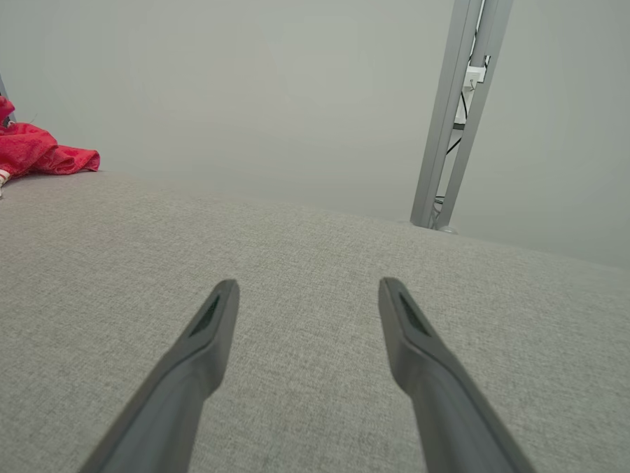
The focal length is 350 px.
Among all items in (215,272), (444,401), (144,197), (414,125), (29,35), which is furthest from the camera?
(29,35)

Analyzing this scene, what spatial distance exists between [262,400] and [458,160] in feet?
1.737

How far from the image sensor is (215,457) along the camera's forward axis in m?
0.119

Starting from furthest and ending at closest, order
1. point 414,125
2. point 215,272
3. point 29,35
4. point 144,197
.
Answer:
point 29,35 → point 414,125 → point 144,197 → point 215,272

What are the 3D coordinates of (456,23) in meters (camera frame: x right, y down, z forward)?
(0.192, -0.289, 0.487)

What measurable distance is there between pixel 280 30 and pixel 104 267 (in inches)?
19.21

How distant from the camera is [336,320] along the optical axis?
189mm

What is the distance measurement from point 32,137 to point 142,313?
12.86 inches

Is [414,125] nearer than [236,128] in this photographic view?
Yes

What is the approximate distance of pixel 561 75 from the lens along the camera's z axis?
0.475 m

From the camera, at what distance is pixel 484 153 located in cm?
54.9

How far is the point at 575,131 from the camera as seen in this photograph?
0.496 meters

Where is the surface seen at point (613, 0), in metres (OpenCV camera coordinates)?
(0.361, -0.286, 0.425)

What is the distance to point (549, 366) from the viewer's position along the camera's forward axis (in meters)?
0.172

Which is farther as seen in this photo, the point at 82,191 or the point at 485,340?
the point at 82,191

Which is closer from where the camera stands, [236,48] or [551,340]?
[551,340]

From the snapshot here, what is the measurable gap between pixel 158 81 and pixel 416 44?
0.466 meters

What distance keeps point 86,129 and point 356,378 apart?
2.847 ft

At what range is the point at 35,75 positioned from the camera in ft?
2.442

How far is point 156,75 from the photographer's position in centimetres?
65.7

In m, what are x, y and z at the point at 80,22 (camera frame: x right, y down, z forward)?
(-0.450, -0.411, 0.654)

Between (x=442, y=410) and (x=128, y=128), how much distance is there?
831 millimetres

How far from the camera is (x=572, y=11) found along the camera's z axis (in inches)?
17.49
